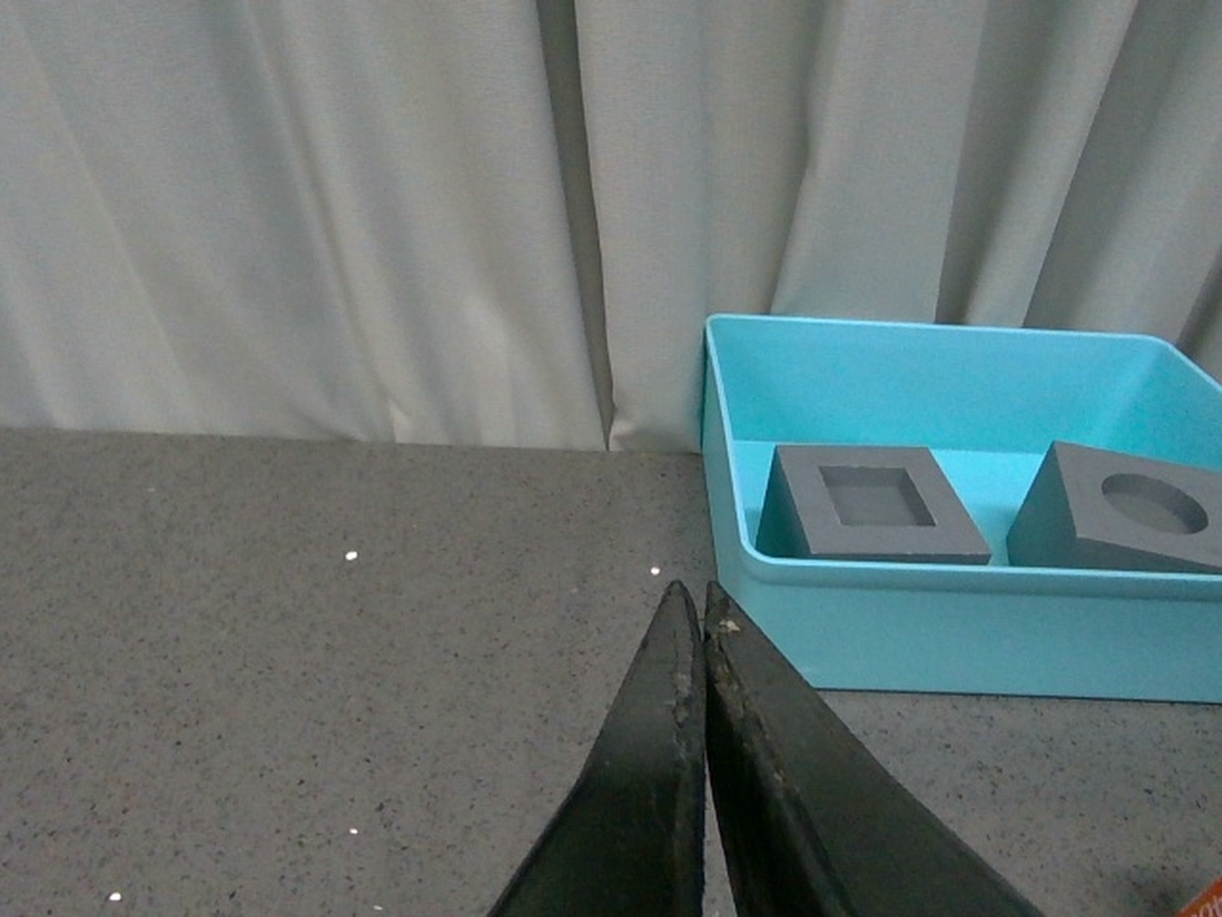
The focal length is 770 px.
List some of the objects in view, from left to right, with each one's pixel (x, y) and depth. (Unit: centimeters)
gray block: [821, 501]; 39.2 cm
light blue plastic bin: [871, 360]; 53.0 cm
gray block: [1083, 507]; 39.5 cm

